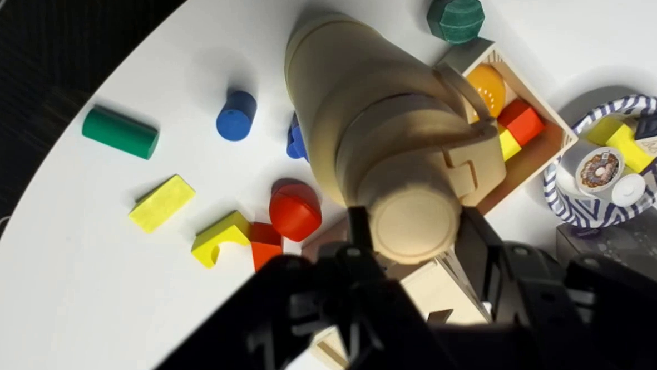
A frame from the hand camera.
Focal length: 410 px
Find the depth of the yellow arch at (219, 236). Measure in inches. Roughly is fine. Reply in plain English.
The depth is 18 inches.

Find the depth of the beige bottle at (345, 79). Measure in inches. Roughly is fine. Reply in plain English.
The depth is 9 inches.

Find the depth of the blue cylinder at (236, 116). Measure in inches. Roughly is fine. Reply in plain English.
The depth is 14 inches.

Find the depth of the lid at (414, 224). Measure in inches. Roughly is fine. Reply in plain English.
The depth is 6 inches.

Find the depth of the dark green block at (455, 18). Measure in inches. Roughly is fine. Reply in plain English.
The depth is 14 inches.

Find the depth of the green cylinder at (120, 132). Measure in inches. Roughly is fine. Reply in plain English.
The depth is 16 inches.

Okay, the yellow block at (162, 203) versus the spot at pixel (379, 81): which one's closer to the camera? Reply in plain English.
The spot at pixel (379, 81) is nearer the lens.

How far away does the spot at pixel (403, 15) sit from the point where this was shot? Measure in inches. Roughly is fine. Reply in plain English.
Depth: 15 inches.

